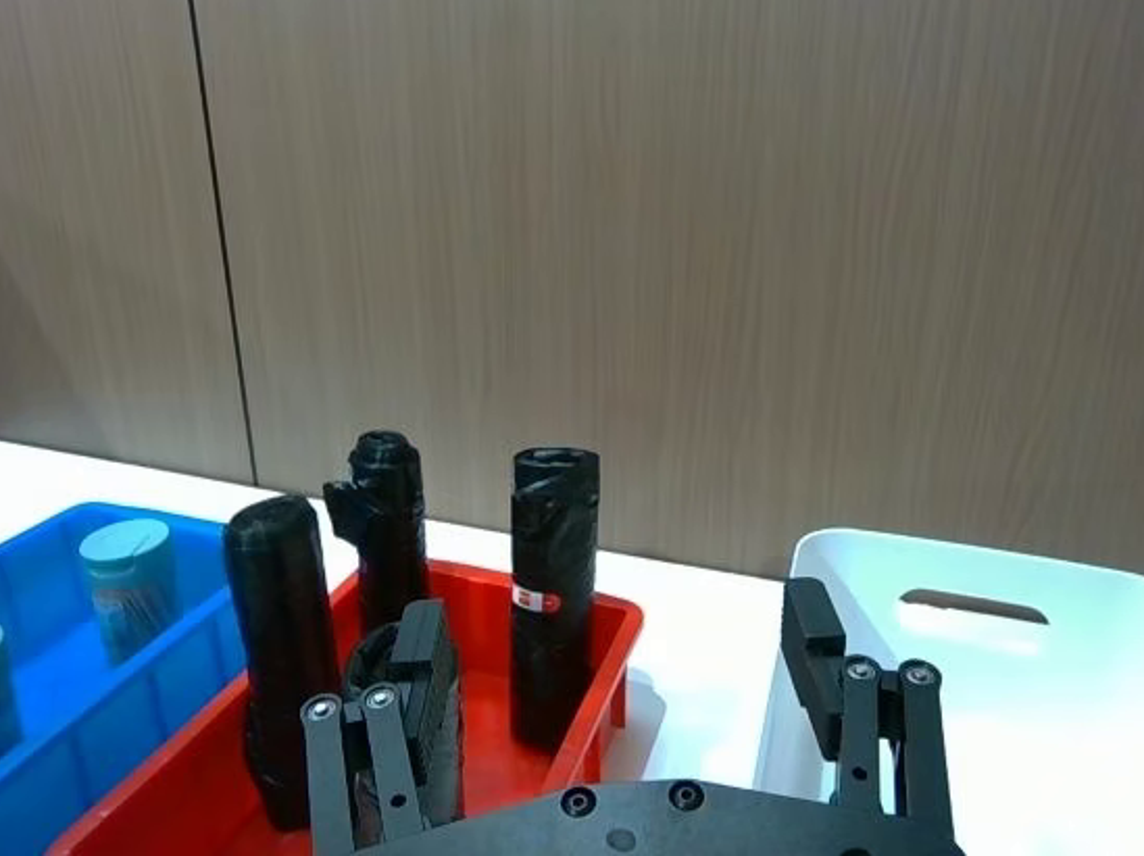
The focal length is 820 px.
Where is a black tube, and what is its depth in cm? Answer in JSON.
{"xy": [274, 555], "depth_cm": 35.6}
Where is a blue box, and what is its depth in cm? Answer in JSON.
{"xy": [96, 715], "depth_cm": 38.8}
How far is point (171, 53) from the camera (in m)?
0.636
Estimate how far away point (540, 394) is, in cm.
63.1
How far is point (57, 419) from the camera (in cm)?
79.5
